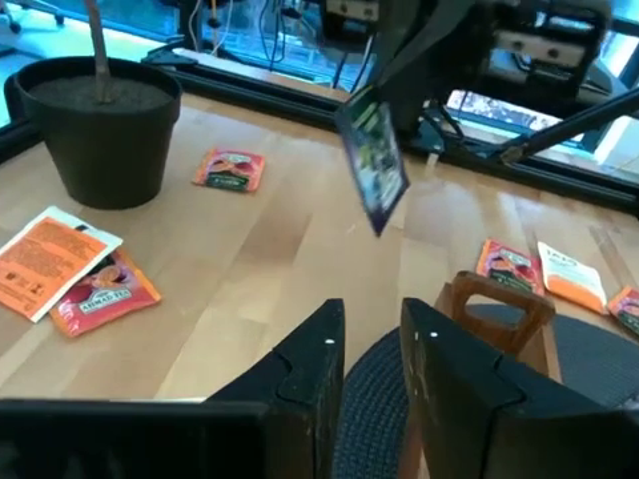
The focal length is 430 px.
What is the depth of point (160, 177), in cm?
39.7
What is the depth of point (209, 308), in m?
0.316
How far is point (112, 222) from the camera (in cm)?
36.6
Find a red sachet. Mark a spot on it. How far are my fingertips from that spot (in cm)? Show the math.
Where the fingertips would meet: pixel (367, 319), depth ~ 11.0 cm
Red sachet: pixel (115, 290), depth ~ 30.3 cm
Ahead = object depth - fingertip depth = 30.3 - 11.0 = 19.3 cm
Right of the fingertips ~ -16.0 cm
Down from the fingertips ~ 1.4 cm
Distance = sqrt(ahead**2 + right**2 + down**2) = sqrt(19.3**2 + (-16.0)**2 + 1.4**2) = 25.1 cm
